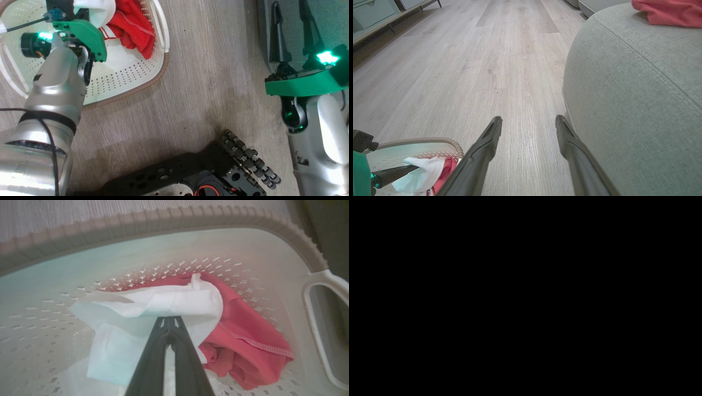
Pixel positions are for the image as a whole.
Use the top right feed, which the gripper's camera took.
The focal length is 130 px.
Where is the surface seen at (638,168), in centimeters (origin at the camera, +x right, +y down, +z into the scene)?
(12.7, 8.0, 15.3)

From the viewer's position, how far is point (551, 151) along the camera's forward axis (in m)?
0.436

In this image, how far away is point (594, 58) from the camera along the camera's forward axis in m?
0.243

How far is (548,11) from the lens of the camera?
59.27 inches

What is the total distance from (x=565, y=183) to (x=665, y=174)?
29.9 centimetres

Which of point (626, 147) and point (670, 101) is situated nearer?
point (670, 101)

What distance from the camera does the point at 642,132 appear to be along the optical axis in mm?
149

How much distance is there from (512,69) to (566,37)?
20.53 inches

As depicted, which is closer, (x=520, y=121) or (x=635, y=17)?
(x=635, y=17)

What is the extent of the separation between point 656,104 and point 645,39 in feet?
0.315

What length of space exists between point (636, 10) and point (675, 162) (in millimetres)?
245

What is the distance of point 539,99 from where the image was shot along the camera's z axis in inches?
23.52

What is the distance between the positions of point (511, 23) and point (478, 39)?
41.3cm

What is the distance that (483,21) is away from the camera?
144.9 centimetres

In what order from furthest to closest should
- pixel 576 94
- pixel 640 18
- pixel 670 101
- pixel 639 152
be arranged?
1. pixel 576 94
2. pixel 640 18
3. pixel 639 152
4. pixel 670 101

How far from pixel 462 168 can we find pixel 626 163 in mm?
194

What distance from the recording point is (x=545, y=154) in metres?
0.431

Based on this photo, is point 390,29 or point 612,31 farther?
point 390,29

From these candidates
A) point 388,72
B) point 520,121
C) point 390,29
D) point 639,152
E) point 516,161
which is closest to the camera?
point 639,152

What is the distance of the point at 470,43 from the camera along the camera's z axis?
1.073m

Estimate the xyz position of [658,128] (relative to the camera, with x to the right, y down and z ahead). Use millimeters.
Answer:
(131, 30, 133)

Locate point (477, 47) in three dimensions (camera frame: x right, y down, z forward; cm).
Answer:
(-36.8, -38.2, 101.2)

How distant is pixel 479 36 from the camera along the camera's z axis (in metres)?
1.166
